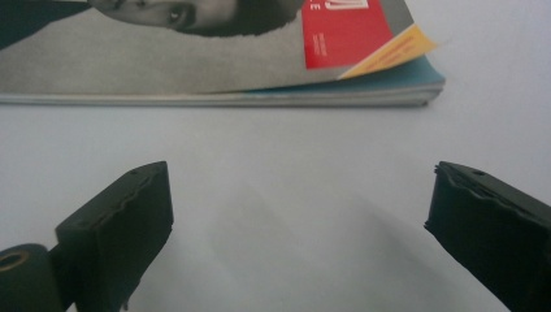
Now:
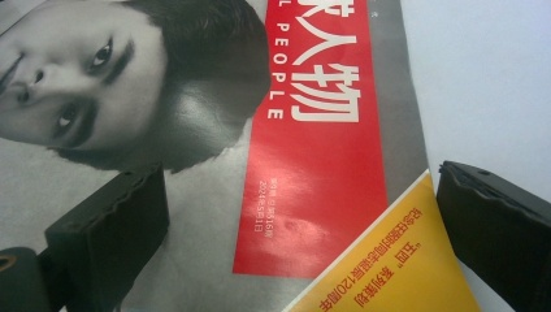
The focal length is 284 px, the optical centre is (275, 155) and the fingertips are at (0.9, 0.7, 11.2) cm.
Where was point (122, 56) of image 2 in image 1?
out of view
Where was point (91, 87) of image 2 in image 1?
out of view
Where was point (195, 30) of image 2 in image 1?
out of view
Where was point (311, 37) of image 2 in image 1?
out of view
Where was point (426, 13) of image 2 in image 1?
out of view
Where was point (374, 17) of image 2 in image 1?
out of view
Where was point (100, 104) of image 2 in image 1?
[197, 6]
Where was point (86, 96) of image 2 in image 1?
[185, 3]
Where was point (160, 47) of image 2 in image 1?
out of view
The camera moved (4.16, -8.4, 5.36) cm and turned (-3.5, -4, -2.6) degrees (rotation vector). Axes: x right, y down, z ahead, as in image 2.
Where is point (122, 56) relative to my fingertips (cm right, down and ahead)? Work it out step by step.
Same point in image 1: out of view, so can't triangulate
Estimated depth ≈ 12.9 cm
Right of the camera = (x − centre x) × depth ÷ focal length = (122 − 275) × 12.9 ÷ 284 = -6.9 cm
Down from the camera = (y − centre y) × depth ÷ focal length = (56 − 155) × 12.9 ÷ 284 = -4.5 cm
Offset = (right, down, depth) − fingertips = (-6.9, -4.5, 12.9) − (0.9, 0.7, 11.2) = (-7.8, -5.2, 1.7) cm
Between the fingers? no
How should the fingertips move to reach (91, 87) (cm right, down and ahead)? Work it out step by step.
Same point in image 1: out of view, so can't triangulate
Estimated depth ≈ 12.2 cm
Right of the camera = (x − centre x) × depth ÷ focal length = (91 − 275) × 12.2 ÷ 284 = -7.9 cm
Down from the camera = (y − centre y) × depth ÷ focal length = (87 − 155) × 12.2 ÷ 284 = -2.9 cm
Offset = (right, down, depth) − fingertips = (-7.9, -2.9, 12.2) − (0.9, 0.7, 11.2) = (-8.8, -3.6, 1.0) cm
Between the fingers? no
